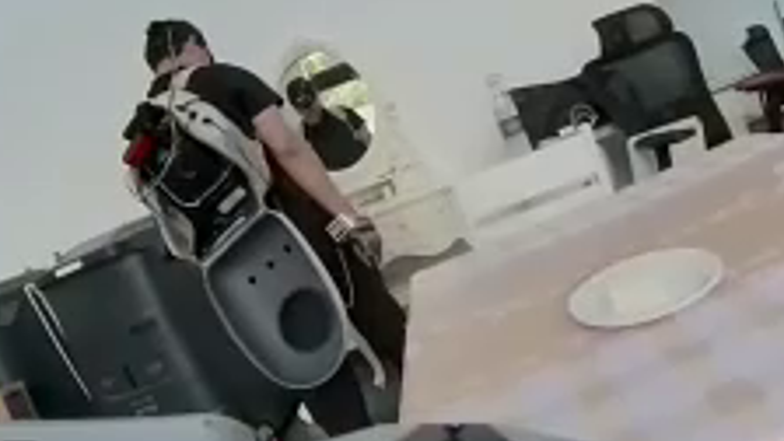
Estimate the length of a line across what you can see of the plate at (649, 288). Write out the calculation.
Real size ~ 15.3 cm
Opposite edges: (569, 314), (722, 263)
Size in the image = sqrt((722 - 569)**2 + (314 - 263)**2) = 161 px
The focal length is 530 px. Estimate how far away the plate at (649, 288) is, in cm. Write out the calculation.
Distance from the camera = focal length * real size / size in the image = 530 * 15.3 / 161 = 50.4 cm
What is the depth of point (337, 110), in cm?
233.4
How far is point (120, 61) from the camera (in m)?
2.265
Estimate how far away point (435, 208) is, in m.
2.043
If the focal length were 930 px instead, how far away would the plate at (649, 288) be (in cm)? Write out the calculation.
Distance from the camera = focal length * real size / size in the image = 930 * 15.3 / 161 = 88.4 cm
